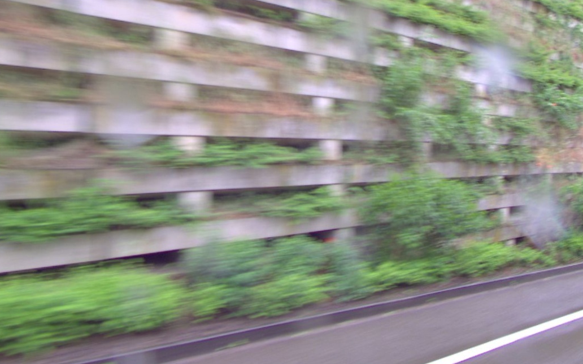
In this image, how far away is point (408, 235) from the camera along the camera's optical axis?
22.7 ft

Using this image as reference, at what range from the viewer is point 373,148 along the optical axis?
855cm

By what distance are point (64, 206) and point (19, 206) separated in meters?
0.55

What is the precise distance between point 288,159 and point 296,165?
161mm

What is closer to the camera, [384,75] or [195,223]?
[195,223]

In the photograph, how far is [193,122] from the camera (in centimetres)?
625

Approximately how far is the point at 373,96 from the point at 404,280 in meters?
2.99

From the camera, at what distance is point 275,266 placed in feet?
18.4

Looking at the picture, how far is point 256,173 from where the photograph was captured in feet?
22.1

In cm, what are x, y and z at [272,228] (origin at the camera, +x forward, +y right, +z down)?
(673, -24, 54)

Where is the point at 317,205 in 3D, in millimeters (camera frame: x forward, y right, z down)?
(7202, 327, 291)

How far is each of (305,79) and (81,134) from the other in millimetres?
3249

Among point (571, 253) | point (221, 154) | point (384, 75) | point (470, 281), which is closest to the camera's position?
point (221, 154)

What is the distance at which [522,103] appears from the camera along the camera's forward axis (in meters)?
12.2

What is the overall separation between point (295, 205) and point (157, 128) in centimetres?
198

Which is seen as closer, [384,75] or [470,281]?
[470,281]

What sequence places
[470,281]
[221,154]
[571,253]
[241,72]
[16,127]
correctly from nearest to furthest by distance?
[16,127]
[221,154]
[241,72]
[470,281]
[571,253]

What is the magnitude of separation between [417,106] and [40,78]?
5672 millimetres

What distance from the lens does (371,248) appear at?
7.83 metres

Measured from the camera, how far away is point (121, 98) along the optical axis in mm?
5616

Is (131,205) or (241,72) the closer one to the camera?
(131,205)

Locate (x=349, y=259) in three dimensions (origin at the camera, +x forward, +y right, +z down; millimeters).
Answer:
(6420, 665, 858)

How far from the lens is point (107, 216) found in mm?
5183
